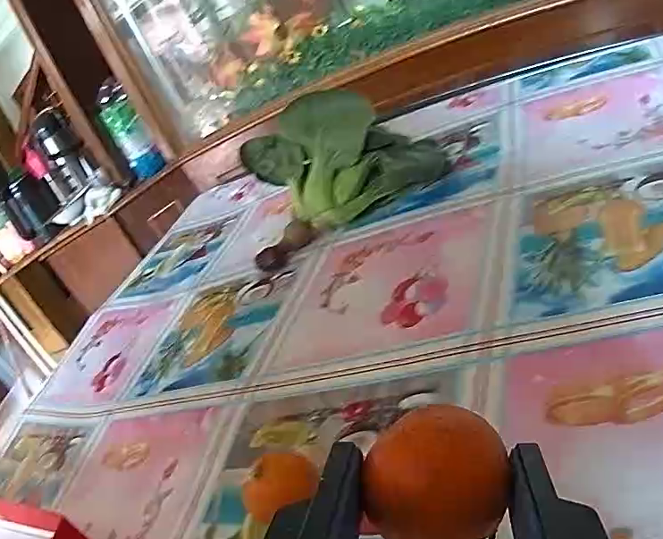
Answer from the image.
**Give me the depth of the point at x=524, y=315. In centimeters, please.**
23.3

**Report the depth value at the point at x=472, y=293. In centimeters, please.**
26.6

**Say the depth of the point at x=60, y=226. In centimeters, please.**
161.2

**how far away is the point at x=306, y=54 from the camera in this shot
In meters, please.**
1.275

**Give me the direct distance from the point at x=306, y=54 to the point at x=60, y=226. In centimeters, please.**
94.3

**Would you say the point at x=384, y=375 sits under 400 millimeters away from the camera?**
yep

